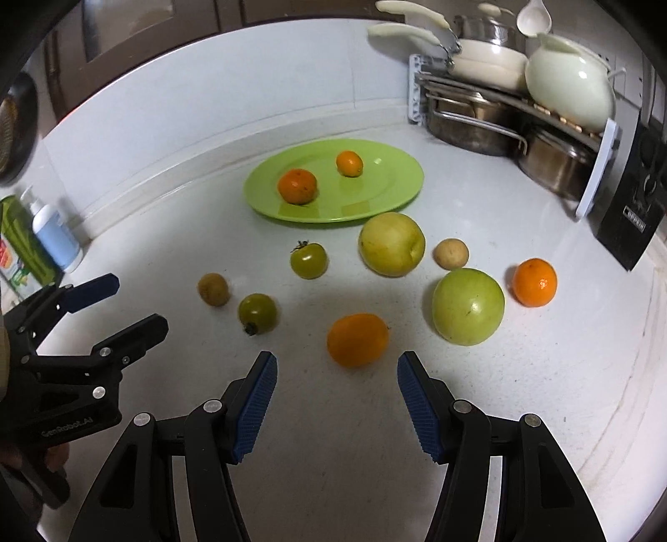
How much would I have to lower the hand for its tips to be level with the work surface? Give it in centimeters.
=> 3.6 centimeters
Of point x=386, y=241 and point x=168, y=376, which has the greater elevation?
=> point x=386, y=241
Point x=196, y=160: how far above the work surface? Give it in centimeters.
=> 3.5 centimeters
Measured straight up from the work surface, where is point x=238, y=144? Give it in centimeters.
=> 3.4 centimeters
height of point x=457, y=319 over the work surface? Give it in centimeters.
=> 3.4 centimeters
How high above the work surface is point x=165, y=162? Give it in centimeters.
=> 5.4 centimeters
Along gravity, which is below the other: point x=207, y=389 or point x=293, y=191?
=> point x=207, y=389
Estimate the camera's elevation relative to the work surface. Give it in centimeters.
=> 15.9 centimeters
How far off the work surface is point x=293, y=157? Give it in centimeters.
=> 1.6 centimeters
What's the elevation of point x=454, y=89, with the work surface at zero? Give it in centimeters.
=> 11.3 centimeters
